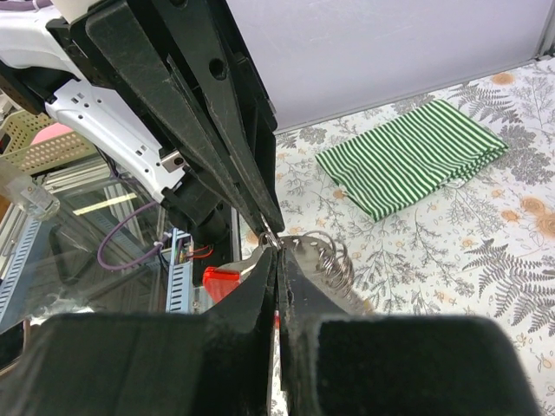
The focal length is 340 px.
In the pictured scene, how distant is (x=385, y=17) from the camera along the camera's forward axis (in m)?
0.656

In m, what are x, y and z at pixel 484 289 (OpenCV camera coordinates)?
(0.273, 0.105, 0.451)

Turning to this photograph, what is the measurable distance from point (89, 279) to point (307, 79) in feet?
1.959

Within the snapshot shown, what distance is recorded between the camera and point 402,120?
0.671m

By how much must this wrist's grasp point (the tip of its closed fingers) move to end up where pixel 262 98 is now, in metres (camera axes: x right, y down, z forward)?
(-0.010, -0.085, 0.048)

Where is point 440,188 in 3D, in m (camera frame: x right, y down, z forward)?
(0.267, -0.039, 0.563)

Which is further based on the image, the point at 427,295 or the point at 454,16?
the point at 454,16

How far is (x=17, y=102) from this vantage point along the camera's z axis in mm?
441

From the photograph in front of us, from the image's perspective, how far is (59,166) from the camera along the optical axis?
35.23 inches

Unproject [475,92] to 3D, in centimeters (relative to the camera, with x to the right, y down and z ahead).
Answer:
(39.7, -24.4, 68.4)

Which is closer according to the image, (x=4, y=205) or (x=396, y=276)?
(x=396, y=276)

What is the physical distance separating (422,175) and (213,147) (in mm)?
500

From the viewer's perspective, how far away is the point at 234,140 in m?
0.157

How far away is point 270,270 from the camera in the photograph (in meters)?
0.113

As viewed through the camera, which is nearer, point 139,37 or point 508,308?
point 139,37

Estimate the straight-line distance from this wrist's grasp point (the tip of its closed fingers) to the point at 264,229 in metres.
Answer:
0.017

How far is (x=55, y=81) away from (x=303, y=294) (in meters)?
0.500

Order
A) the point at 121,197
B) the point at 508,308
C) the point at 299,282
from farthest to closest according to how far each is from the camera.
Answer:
the point at 121,197 > the point at 508,308 > the point at 299,282

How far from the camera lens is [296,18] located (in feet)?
2.092

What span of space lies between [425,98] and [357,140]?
0.614 feet

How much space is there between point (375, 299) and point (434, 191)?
0.710ft

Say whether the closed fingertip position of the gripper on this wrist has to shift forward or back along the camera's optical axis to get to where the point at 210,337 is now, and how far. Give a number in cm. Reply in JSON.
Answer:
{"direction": "back", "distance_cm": 11.6}

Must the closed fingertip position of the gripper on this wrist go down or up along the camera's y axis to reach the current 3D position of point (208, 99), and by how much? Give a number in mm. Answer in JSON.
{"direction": "up", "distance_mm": 70}

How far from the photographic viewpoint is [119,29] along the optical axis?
0.142m

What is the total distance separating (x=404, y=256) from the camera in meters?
0.507

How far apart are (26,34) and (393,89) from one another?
69.1 centimetres

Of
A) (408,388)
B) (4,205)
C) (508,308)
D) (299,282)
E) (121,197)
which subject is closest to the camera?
(408,388)
